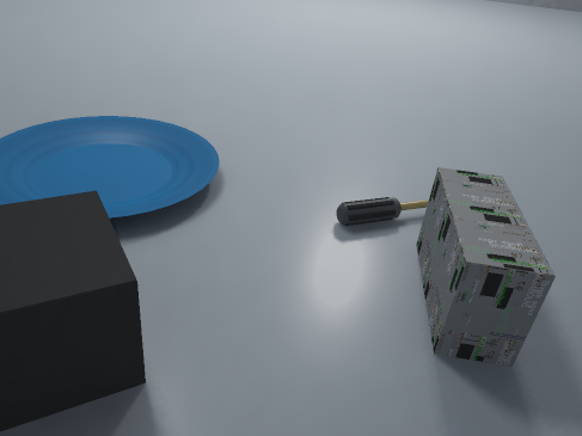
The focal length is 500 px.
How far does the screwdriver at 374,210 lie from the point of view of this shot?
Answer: about 55 cm
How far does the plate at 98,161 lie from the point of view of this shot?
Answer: about 62 cm
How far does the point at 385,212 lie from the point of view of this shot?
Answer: about 56 cm
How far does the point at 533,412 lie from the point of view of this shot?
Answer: about 36 cm
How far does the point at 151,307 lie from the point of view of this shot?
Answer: about 42 cm
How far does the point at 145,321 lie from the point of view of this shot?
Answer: about 40 cm
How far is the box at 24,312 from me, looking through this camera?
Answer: about 28 cm
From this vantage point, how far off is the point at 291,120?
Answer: about 81 cm
